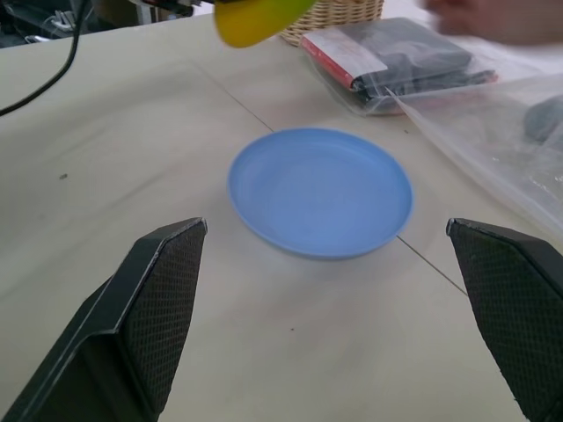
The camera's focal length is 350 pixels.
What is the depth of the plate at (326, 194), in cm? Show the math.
Physical span ~ 19.0 cm
Opposite edges: (229, 172), (410, 213)
Apparent span = sqrt((410 - 229)**2 + (213 - 172)**2) = 186 px
Distance = focal length * physical span / apparent span = 350 * 19.0 / 186 = 35.8 cm
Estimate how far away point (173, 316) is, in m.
0.08
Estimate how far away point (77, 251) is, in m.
0.31
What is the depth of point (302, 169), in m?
0.40
